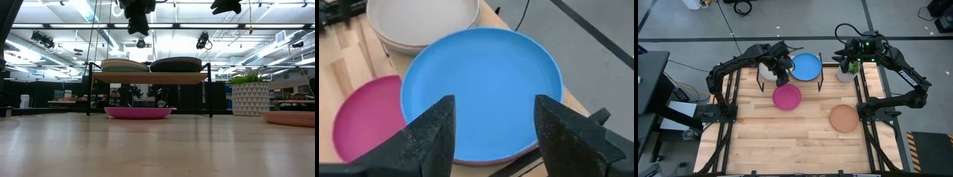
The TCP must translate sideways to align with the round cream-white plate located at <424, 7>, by 0.100 m to the left.
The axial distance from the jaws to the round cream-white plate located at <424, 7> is 0.420 m.
